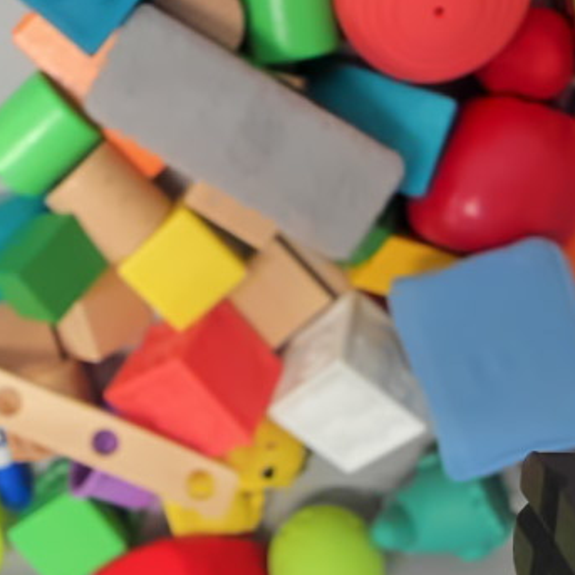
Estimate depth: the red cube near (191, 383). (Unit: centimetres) It's about 38.8 cm away.
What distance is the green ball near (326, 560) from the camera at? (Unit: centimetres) 44.3 cm.
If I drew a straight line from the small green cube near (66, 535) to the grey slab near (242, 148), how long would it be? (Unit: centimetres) About 23.7 cm apart.
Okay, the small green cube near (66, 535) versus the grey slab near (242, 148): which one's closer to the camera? It looks like the grey slab is nearer.
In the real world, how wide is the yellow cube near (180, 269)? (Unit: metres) Approximately 0.047 m.
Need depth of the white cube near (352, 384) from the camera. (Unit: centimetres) Looks like 39.5 cm.
